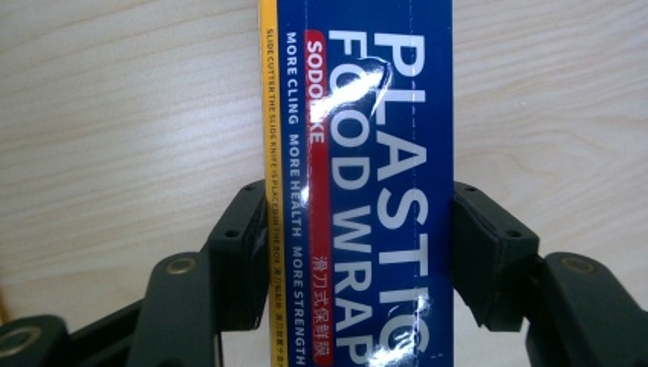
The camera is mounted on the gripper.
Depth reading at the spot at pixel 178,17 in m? 0.147 metres
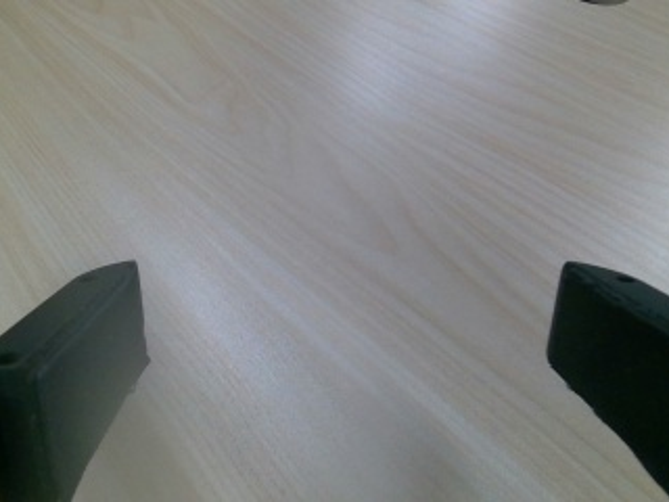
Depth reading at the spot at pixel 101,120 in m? 0.208 metres
